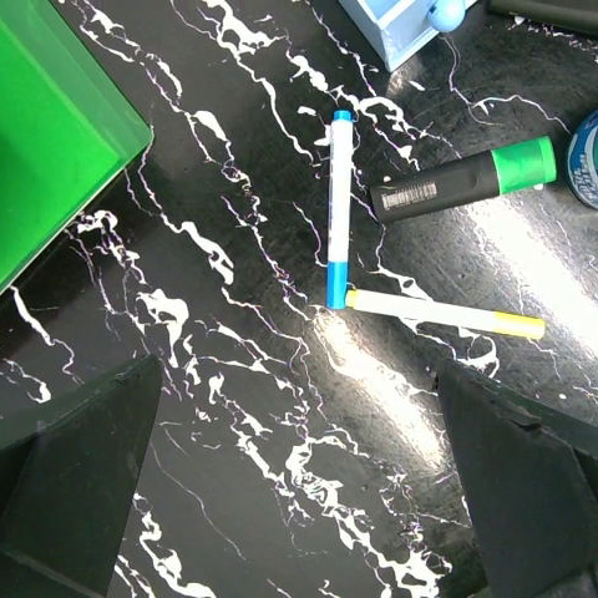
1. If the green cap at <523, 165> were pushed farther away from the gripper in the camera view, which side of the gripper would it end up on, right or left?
right
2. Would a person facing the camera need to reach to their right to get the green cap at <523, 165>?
no
